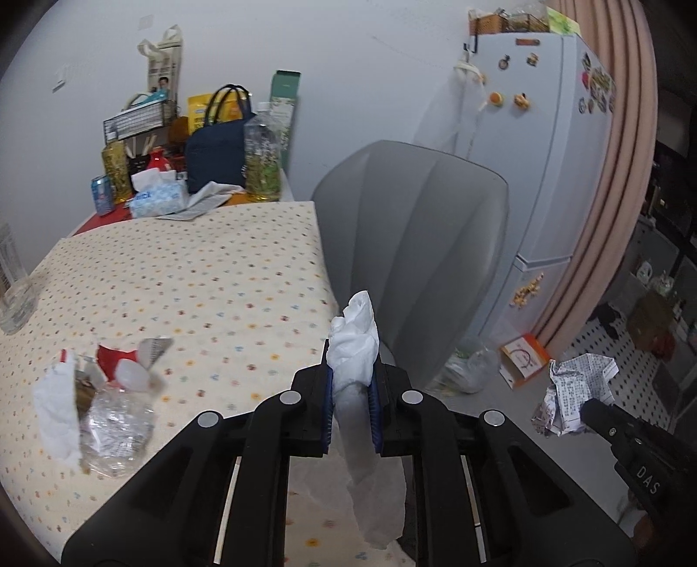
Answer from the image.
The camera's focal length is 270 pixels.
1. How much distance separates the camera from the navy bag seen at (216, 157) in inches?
About 22.0 in.
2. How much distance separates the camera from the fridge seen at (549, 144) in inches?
About 23.3 in.
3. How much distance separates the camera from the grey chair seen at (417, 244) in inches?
About 21.7 in.
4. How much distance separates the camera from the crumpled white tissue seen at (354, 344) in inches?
About 4.0 in.
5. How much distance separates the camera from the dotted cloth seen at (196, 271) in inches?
About 13.6 in.
